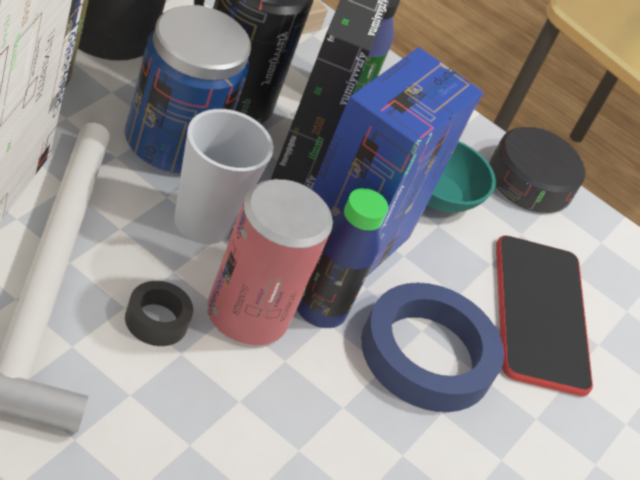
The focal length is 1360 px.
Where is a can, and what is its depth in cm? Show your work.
Pixel: (268, 261)
Edges: (233, 340), (300, 184)
Size in pixels = √((300 - 233)² + (340 - 184)²) = 170 px
True size ≈ 13.3 cm
Depth = focal length × true size / size in pixels = 1360 × 13.3 / 170 = 106.4 cm
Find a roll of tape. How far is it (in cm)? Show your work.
Pixel: (416, 377)
Edges: (369, 316), (494, 378)
Size in pixels = √((494 - 369)² + (378 - 316)²) = 140 px
True size ≈ 10.9 cm
Depth = focal length × true size / size in pixels = 1360 × 10.9 / 140 = 105.9 cm
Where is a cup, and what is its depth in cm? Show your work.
Pixel: (215, 183)
Edges: (214, 243), (235, 111)
Size in pixels = √((235 - 214)² + (243 - 111)²) = 134 px
True size ≈ 10.9 cm
Depth = focal length × true size / size in pixels = 1360 × 10.9 / 134 = 110.6 cm
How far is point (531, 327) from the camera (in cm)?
113.2
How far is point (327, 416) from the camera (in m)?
1.02
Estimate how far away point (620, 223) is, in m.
1.27
